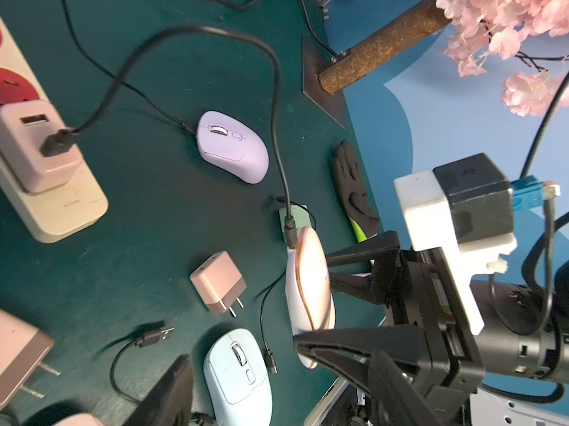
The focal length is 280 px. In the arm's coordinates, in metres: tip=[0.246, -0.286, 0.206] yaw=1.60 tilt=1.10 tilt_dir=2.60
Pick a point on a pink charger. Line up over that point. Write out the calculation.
Pink charger: at (36, 150)
Spot straight below the gripper: (100, 337)
Offset right in the picture ≈ -0.072 m
Offset up in the picture ≈ 0.092 m
Picture right, in the arm's axes = (cos(yaw), sin(yaw)) = (cos(1.60), sin(1.60)) = (-0.029, 1.000)
Picture up, in the arm's axes = (-sin(yaw), cos(yaw)) = (-1.000, -0.029)
Move = offset right × picture right + offset up × picture up = -0.072 × (-0.029, 1.000) + 0.092 × (-1.000, -0.029) = (-0.090, -0.075) m
Goal = tip + move = (0.246, -0.286) + (-0.090, -0.075) = (0.156, -0.361) m
Length of the move = √((-0.090)² + (-0.075)²) = 0.117 m
Lined up before moving (within 0.02 m)? 0.117 ≥ 0.02, so no
